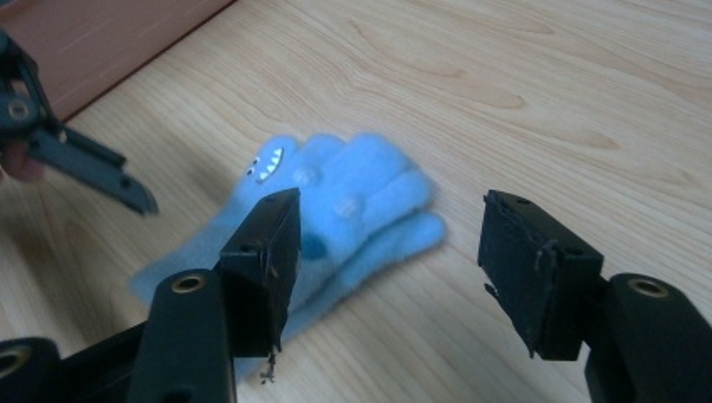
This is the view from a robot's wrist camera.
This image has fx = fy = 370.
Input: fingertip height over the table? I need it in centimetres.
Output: ~6.3 cm
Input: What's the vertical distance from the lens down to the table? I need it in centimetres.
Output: ~16.4 cm
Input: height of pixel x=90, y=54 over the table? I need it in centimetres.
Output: ~3.0 cm
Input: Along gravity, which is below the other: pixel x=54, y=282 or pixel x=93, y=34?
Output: pixel x=54, y=282
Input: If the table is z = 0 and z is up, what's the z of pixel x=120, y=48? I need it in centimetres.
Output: ~2.1 cm
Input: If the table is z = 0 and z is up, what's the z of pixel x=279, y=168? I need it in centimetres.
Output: ~1.9 cm
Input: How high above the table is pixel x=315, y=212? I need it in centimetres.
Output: ~1.9 cm
